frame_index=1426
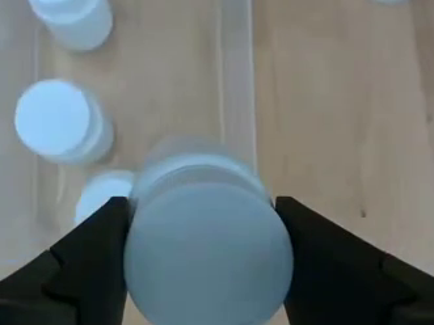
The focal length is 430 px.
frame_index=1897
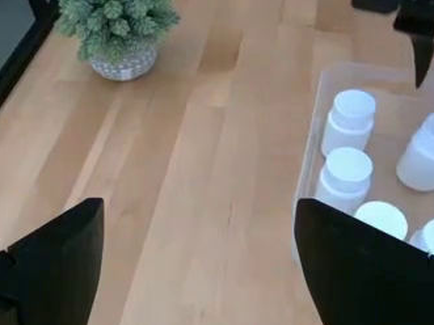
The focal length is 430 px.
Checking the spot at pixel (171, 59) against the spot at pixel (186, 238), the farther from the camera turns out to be the spot at pixel (171, 59).
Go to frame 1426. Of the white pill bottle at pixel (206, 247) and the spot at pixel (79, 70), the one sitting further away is the spot at pixel (79, 70).
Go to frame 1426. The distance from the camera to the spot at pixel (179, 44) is 28.3 cm.
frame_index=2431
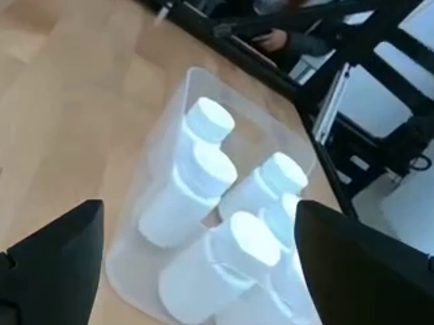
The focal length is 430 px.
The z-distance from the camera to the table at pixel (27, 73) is 34.6 cm.
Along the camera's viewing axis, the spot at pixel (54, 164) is 29.4 cm out.
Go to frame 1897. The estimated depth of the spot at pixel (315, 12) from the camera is 64.0 cm.
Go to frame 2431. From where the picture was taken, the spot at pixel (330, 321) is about 9.3 cm away.
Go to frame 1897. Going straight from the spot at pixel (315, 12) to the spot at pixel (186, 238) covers 40.6 cm.
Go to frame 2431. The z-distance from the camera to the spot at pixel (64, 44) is 42.5 cm.
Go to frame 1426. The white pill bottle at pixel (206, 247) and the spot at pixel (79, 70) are 21.2 cm apart.
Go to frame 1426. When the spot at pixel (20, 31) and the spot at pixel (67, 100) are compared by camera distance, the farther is the spot at pixel (20, 31).
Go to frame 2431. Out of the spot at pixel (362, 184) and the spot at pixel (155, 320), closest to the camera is the spot at pixel (155, 320).
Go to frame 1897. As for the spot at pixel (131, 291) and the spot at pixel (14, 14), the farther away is the spot at pixel (14, 14).
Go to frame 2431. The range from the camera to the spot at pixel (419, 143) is 90.6 cm.
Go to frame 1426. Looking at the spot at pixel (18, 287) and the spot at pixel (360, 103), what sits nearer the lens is the spot at pixel (18, 287).
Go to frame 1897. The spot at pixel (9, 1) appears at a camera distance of 239.9 cm.
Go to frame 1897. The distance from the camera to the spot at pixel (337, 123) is 42.6 cm.
